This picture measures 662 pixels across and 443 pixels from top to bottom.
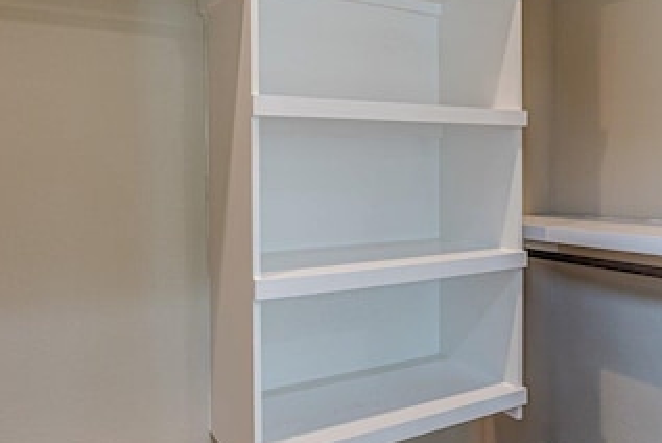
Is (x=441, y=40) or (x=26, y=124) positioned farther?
(x=441, y=40)

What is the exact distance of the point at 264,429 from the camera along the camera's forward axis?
1282 millimetres

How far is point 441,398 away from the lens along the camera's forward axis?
1.38 meters

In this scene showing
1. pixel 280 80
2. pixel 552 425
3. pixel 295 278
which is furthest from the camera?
pixel 552 425

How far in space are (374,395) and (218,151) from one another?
698mm

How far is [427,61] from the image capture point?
161 cm

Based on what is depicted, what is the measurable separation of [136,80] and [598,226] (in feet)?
3.90

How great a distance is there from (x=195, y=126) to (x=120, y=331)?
1.64ft

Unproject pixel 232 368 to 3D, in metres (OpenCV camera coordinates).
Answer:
(-0.21, 0.32, 1.29)

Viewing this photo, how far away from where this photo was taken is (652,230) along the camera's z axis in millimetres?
1310

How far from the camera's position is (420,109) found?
4.07 ft

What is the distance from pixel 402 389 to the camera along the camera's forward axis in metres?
1.46

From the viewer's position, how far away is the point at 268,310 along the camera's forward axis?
1.49 metres

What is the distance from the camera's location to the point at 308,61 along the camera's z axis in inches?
57.6

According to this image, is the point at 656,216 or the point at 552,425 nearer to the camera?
the point at 656,216

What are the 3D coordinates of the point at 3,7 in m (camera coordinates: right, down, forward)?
(-0.67, -0.45, 1.22)

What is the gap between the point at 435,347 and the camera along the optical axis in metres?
1.70

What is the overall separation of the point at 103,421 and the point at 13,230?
47cm

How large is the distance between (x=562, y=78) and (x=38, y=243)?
5.29 ft

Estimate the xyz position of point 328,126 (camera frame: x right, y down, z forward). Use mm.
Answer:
(1, -241, 1418)

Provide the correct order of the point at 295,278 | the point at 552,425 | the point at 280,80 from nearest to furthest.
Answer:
the point at 295,278, the point at 280,80, the point at 552,425

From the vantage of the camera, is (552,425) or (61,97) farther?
(552,425)

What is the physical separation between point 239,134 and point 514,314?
0.81m
